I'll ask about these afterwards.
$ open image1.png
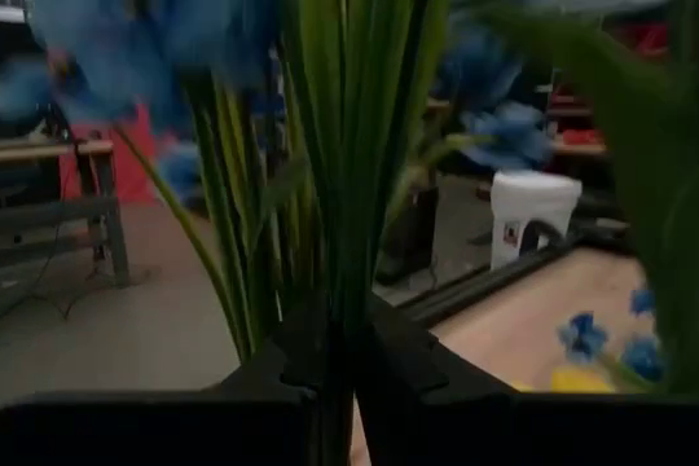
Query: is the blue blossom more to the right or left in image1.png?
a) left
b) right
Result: b) right
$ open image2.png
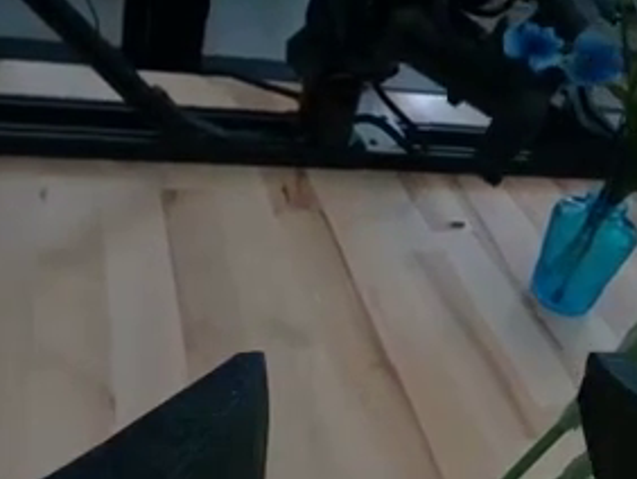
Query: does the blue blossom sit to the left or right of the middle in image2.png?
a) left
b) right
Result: b) right
